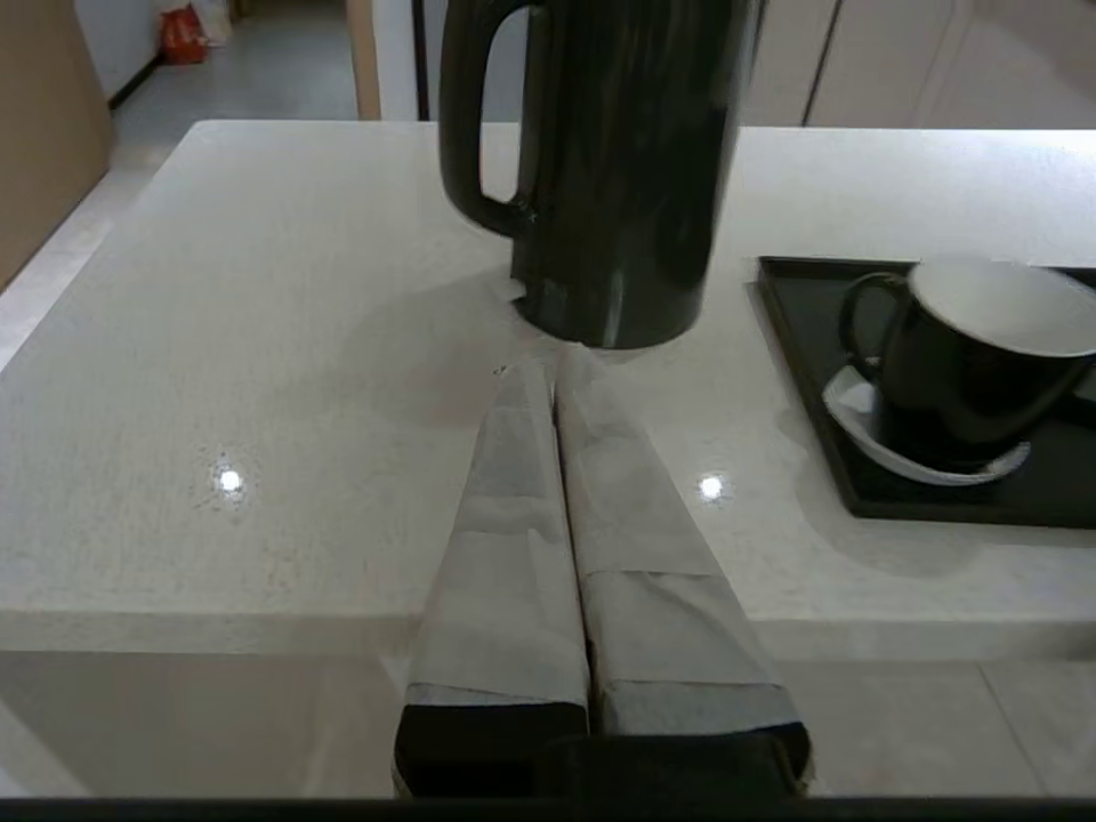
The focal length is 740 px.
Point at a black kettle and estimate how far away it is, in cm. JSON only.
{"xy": [636, 61], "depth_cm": 37.2}
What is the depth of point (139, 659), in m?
0.384
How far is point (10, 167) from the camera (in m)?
1.757
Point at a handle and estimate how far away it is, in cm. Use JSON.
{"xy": [459, 64], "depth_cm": 36.9}
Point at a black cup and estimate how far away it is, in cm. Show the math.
Location: (1001, 329)
Edge pixels: (955, 259), (1019, 441)
Size in the image = √((1019 - 955)² + (441 - 259)²) = 193 px
Actual size ≈ 9.8 cm
Distance = focal length · actual size / size in the image = 740 · 9.8 / 193 = 37.6 cm
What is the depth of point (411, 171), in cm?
67.3
